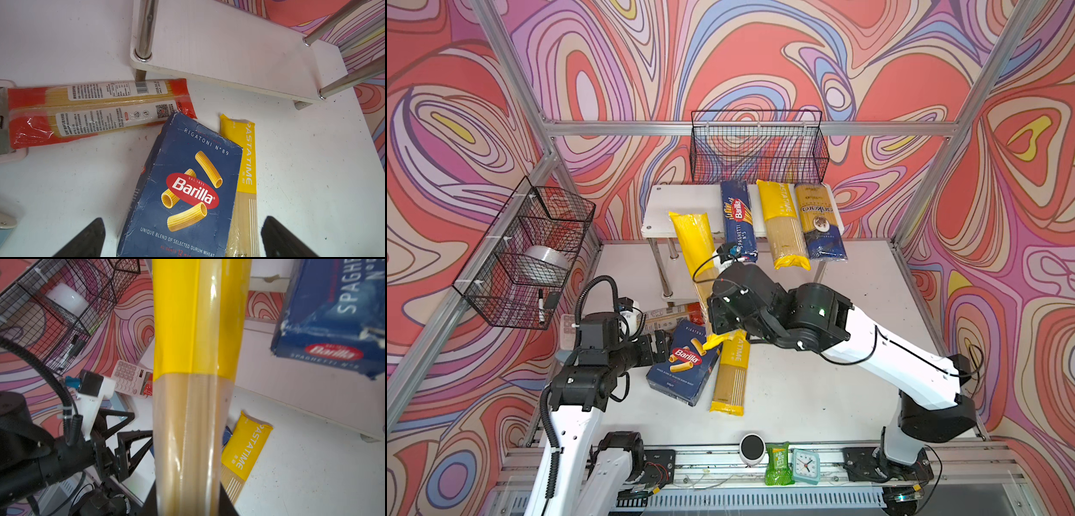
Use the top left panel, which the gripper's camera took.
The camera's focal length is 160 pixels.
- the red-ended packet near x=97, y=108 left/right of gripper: left
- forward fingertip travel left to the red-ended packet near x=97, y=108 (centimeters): 18.8
